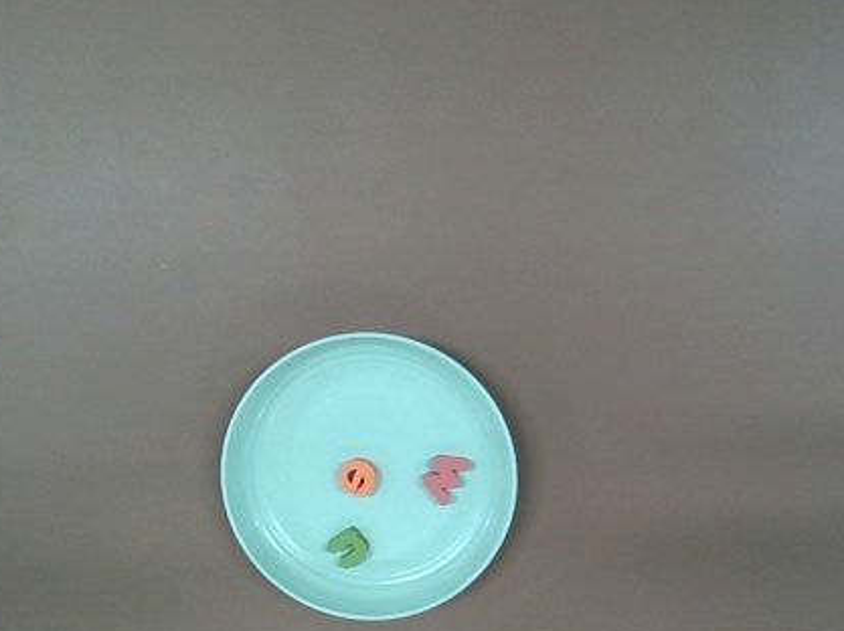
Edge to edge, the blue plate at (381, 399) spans 19.7 centimetres.
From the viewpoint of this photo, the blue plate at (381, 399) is 53.0 centimetres away.
